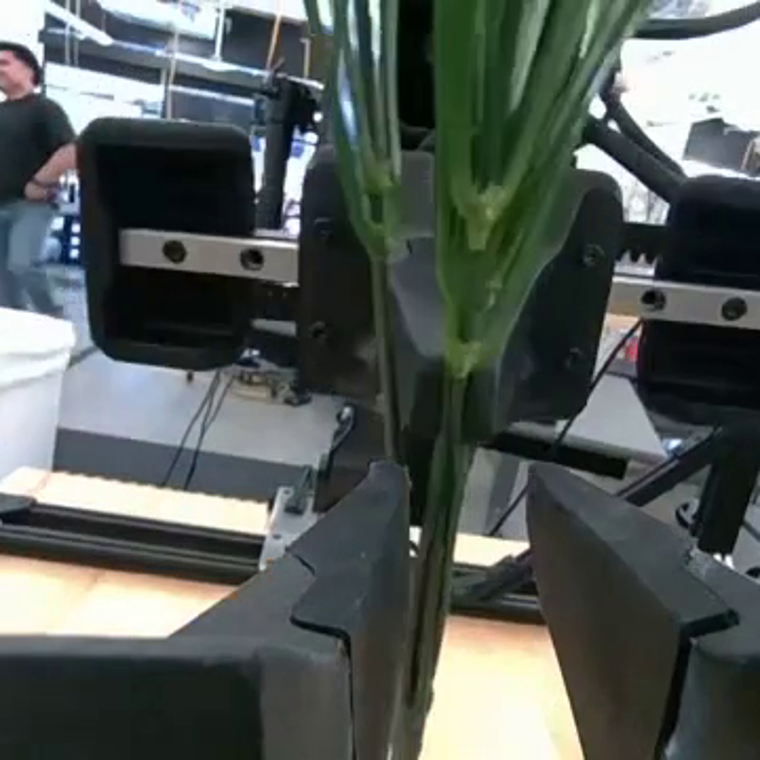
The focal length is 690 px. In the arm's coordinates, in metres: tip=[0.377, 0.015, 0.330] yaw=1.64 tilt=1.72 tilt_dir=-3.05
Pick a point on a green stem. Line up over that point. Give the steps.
Green stem: pixel (450, 423)
Spot straight below the gripper: (469, 507)
Error right in the picture ≈ -0.006 m
Error up in the picture ≈ -0.007 m, ignoring height (the point only appears above the landing spot because of the viewpoint)
Picture right, in the arm's axes = (cos(yaw), sin(yaw)) = (cos(1.64), sin(1.64)) = (-0.069, 0.998)
Picture up, in the arm's axes = (-sin(yaw), cos(yaw)) = (-0.998, -0.069)
Move = error right × picture right + error up × picture up = -0.006 × (-0.069, 0.998) + (-0.007) × (-0.998, -0.069) = (0.007, -0.006) m
Target = tip + move = (0.377, 0.015) + (0.007, -0.006) = (0.384, 0.009) m
Length of the move = √(0.007² + (-0.006)²) = 0.009 m
Lined up to begin with (within 0.02 m)? 0.009 < 0.02, so yes
